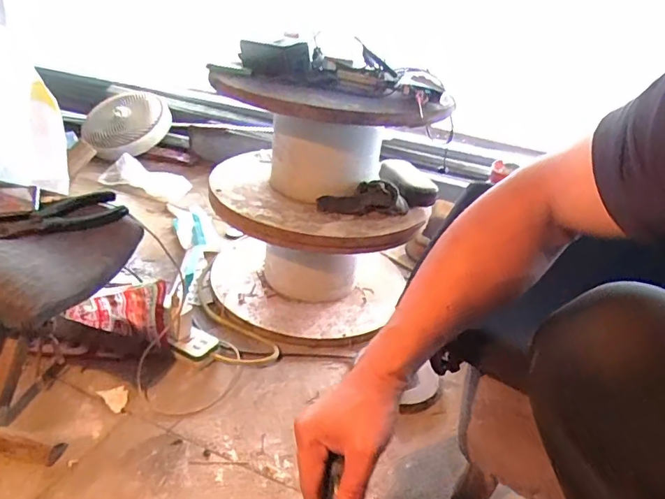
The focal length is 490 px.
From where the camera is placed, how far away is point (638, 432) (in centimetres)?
35.0

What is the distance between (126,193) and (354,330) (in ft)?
2.533

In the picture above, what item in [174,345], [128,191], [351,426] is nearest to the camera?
[351,426]

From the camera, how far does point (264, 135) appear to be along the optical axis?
1.438 metres

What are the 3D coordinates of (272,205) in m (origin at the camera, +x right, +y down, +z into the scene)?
(-0.099, -0.073, 0.808)

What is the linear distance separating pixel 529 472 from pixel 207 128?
129.9cm

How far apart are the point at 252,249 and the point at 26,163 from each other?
1.556 ft

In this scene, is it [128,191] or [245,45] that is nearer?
[245,45]

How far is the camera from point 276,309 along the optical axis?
0.910 m

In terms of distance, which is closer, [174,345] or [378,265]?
[174,345]

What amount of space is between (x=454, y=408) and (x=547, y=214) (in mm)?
478

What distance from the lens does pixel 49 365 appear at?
76.8 cm

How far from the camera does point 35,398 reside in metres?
0.693

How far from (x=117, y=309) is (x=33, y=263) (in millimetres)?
310

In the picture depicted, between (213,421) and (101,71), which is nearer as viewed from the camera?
(213,421)

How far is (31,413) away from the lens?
66.3 centimetres

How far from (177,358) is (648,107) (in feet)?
2.337

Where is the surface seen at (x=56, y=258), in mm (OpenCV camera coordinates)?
(-320, 10, 564)

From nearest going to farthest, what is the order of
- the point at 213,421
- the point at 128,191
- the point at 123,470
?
1. the point at 123,470
2. the point at 213,421
3. the point at 128,191

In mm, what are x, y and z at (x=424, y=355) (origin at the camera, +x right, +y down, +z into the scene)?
(84, 96, 443)

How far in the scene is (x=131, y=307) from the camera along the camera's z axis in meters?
0.808

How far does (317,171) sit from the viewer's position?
0.849 m

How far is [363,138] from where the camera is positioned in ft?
2.647
